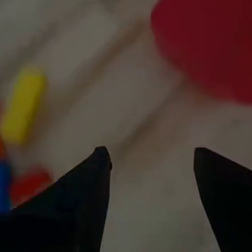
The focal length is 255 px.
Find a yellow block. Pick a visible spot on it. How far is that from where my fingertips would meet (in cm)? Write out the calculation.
Where the fingertips would meet: at (154, 157), depth ~ 11.0 cm
Yellow block: at (21, 105), depth ~ 26.2 cm
Ahead = object depth - fingertip depth = 26.2 - 11.0 = 15.2 cm
Right of the fingertips ~ -12.4 cm
Down from the fingertips ~ -2.7 cm
Total distance = sqrt(ahead**2 + right**2 + down**2) = sqrt(15.2**2 + (-12.4)**2 + (-2.7)**2) = 19.8 cm
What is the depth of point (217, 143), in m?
0.276
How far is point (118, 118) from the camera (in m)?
0.277
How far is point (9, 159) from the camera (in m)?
0.276
